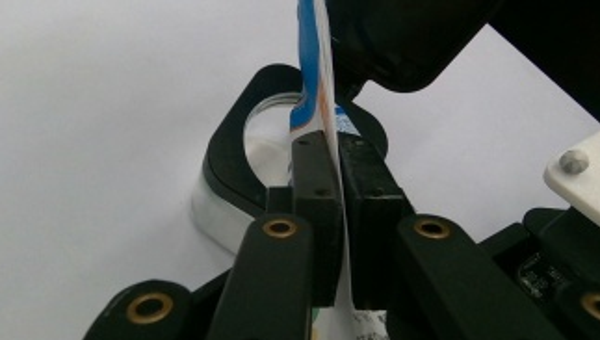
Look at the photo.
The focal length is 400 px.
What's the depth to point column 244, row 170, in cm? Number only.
16.7
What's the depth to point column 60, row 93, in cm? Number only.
23.6
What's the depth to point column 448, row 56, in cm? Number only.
17.8
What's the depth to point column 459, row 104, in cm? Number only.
35.1
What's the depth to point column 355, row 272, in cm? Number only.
8.4
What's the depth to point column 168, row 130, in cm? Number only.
25.0
